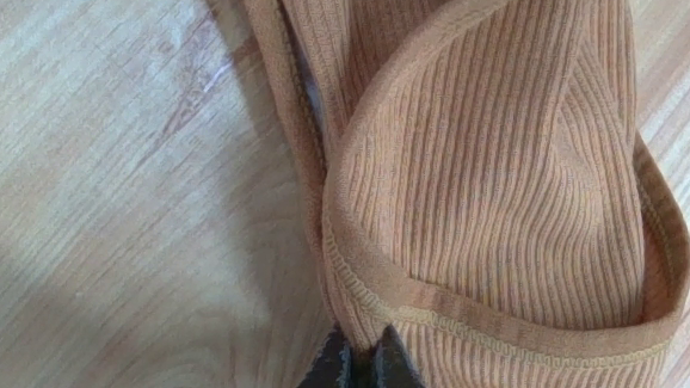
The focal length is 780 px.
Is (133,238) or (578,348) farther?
(578,348)

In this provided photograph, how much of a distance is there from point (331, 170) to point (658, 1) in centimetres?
9.2

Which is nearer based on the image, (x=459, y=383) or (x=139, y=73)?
(x=139, y=73)

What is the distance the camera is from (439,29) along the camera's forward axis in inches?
5.40

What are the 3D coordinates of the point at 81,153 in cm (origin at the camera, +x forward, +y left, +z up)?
(12.5, 4.2, 0.6)

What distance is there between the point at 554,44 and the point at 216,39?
6.2cm

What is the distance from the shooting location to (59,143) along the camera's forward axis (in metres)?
0.123

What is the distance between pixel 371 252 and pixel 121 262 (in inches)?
1.68

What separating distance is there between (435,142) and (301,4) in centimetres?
3.4

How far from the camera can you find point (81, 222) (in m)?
0.126

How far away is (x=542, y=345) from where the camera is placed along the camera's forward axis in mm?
154

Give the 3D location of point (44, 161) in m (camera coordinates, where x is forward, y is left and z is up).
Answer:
(0.122, 0.047, 0.005)

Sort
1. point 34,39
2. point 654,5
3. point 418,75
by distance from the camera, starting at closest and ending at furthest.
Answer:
point 34,39
point 418,75
point 654,5

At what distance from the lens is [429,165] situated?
0.469 feet

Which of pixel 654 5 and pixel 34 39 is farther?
pixel 654 5

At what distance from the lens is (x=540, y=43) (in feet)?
0.475

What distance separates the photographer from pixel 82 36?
122 millimetres

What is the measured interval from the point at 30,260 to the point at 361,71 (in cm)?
6.3

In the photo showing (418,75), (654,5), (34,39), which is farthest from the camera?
(654,5)

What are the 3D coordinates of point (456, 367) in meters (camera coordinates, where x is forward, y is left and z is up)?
(0.152, -0.022, -0.034)

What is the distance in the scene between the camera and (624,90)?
161 millimetres

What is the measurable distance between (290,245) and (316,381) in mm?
36

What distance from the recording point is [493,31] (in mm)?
143
